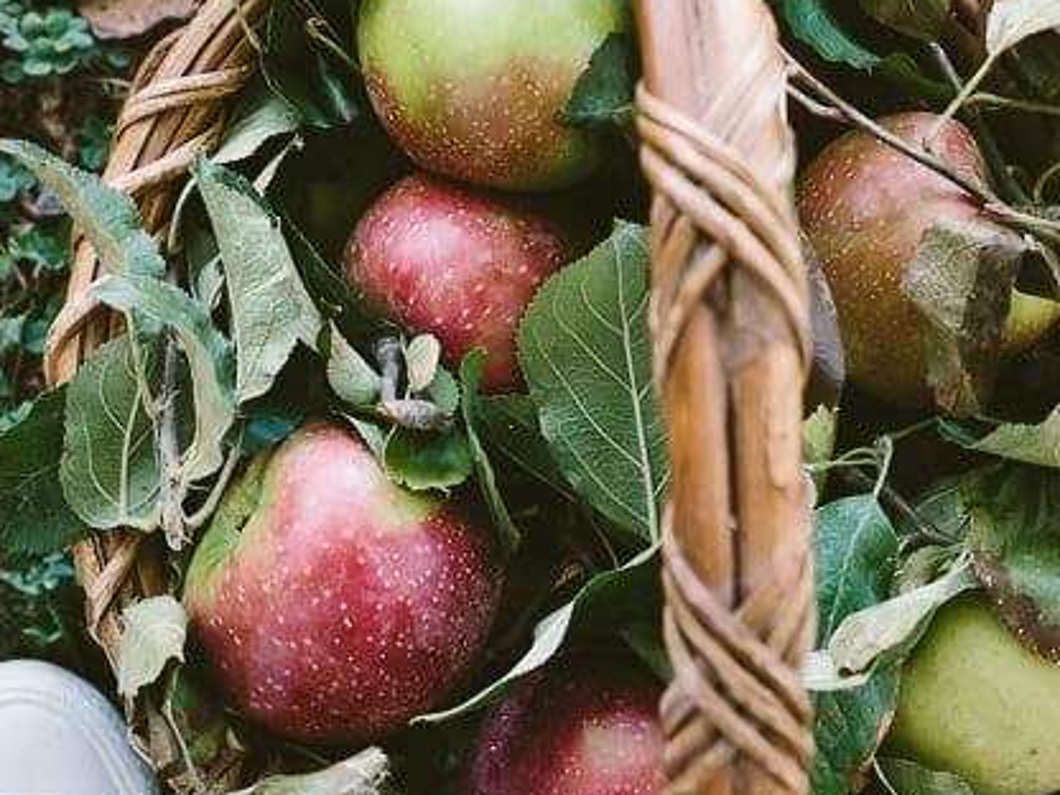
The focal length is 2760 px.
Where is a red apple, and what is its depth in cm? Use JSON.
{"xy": [337, 592], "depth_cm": 72.4}
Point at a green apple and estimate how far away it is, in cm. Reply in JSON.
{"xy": [490, 59], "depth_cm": 73.6}
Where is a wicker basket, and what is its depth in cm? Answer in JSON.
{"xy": [699, 388], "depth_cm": 62.6}
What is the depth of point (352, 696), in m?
0.737
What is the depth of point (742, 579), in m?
0.623
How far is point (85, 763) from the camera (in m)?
0.978
